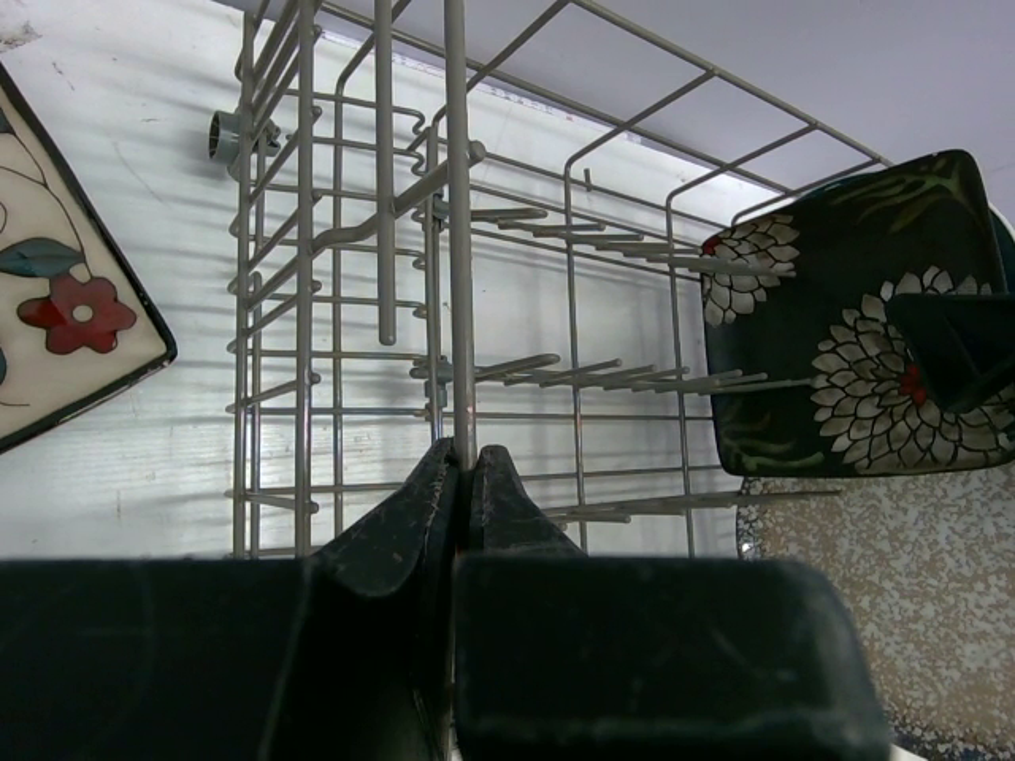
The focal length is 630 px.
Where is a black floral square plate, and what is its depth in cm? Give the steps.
Position in the image: (907, 229)
Edge pixels: (843, 181), (869, 474)
Apparent size = sqrt((869 - 843)^2 + (474 - 181)^2) = 294 px
Real size ≈ 19.5 cm
Distance from the camera = focal length * real size / apparent size = 630 * 19.5 / 294 = 41.8 cm
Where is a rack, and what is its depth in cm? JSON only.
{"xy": [590, 241], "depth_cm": 47.2}
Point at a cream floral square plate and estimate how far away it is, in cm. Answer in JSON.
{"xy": [83, 332], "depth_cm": 28.7}
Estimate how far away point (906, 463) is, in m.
0.378
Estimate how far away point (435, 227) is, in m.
0.383
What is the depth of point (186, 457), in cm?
31.5
